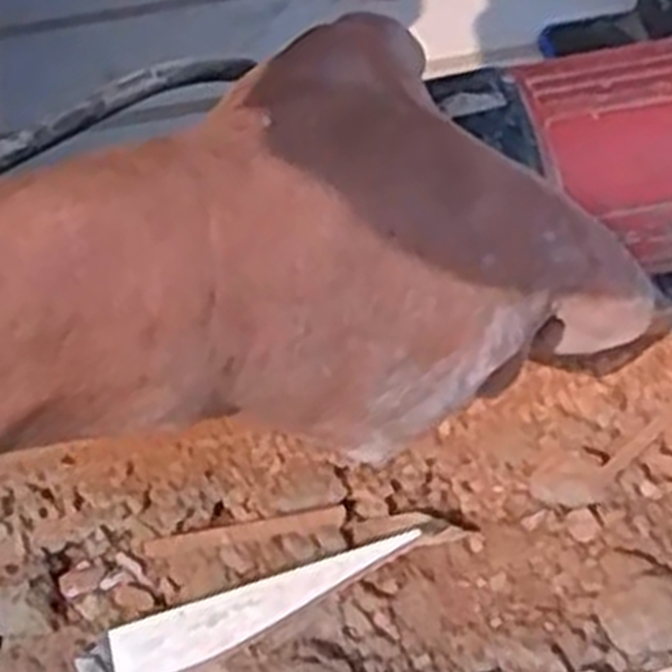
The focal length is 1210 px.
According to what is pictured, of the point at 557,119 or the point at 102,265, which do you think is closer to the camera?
the point at 102,265

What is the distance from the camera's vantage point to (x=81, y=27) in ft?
1.526

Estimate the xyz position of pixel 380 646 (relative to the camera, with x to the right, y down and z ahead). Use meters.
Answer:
(0.015, 0.107, 0.417)

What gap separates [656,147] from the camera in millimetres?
298

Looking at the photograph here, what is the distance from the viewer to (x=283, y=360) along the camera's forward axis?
0.814 feet

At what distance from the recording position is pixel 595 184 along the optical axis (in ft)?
0.974

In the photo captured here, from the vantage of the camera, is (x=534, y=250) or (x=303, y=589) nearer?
(x=534, y=250)

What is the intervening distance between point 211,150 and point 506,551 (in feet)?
0.822

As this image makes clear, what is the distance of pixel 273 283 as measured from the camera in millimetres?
237

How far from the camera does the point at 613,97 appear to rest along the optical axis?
11.86 inches

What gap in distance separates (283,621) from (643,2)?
251mm

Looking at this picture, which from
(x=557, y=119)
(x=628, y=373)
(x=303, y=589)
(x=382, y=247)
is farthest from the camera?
(x=628, y=373)

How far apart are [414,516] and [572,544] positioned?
58 mm

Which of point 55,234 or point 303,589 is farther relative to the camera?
point 303,589

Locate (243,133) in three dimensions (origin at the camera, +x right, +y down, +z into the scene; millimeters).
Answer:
(-18, -40, 240)

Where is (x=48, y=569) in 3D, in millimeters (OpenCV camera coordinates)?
(-105, 85, 438)

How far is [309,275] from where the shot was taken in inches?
9.45

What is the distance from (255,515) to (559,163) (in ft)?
0.660

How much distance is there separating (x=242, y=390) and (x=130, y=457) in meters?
0.213

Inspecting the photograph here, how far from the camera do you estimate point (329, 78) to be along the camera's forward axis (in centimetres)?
26.0

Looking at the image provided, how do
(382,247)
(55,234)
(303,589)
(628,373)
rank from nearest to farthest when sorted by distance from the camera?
(55,234) → (382,247) → (303,589) → (628,373)

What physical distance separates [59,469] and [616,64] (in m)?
0.254

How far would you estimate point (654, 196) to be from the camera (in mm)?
298
